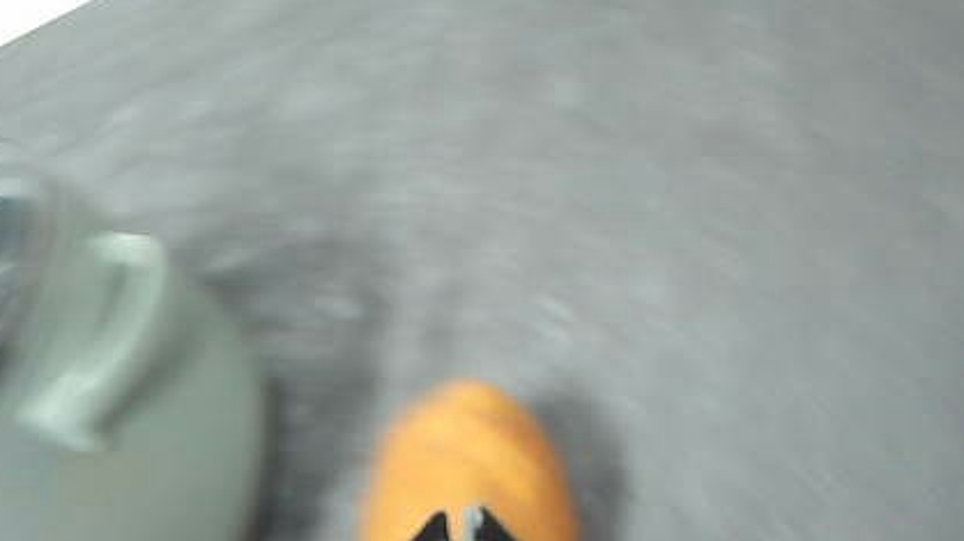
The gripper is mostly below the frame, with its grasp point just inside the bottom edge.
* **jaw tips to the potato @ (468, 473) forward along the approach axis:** 15.1 cm
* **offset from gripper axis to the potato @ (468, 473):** right by 0.2 cm, then down by 7.3 cm
